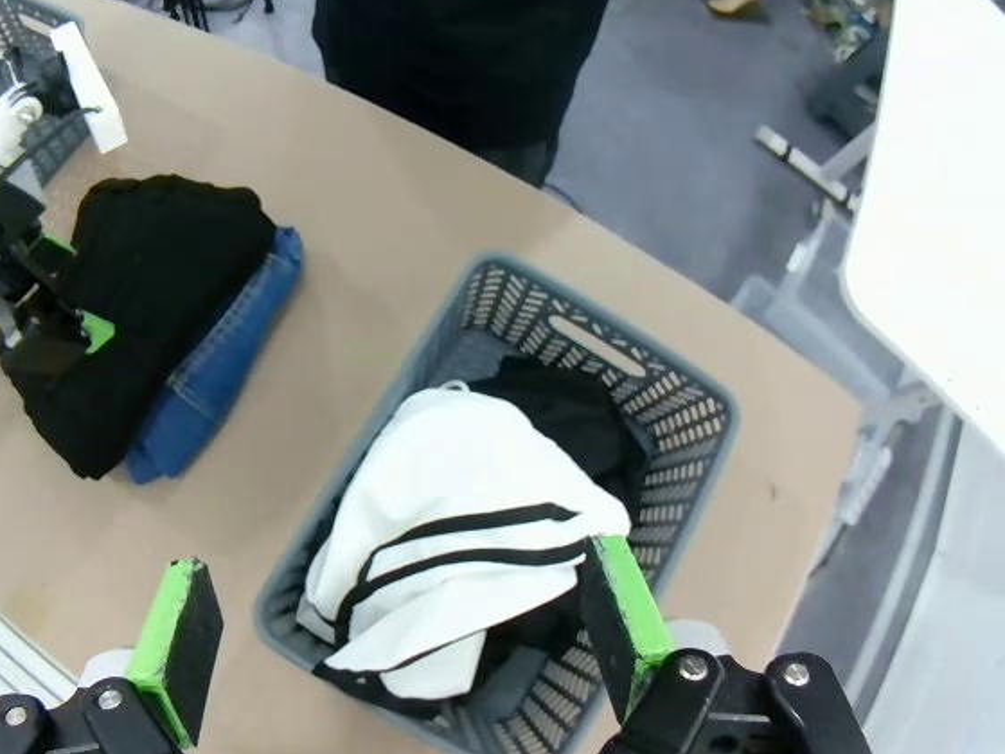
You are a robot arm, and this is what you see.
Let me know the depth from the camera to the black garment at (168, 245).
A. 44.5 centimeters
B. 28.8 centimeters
A. 44.5 centimeters
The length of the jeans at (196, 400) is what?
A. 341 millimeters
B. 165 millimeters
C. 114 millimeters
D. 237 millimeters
D. 237 millimeters
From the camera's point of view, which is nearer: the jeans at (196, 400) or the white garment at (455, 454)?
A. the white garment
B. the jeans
A. the white garment
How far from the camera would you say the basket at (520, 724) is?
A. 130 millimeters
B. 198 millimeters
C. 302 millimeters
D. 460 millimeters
D. 460 millimeters
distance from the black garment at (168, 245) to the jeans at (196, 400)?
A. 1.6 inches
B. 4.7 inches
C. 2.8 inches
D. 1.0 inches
B. 4.7 inches
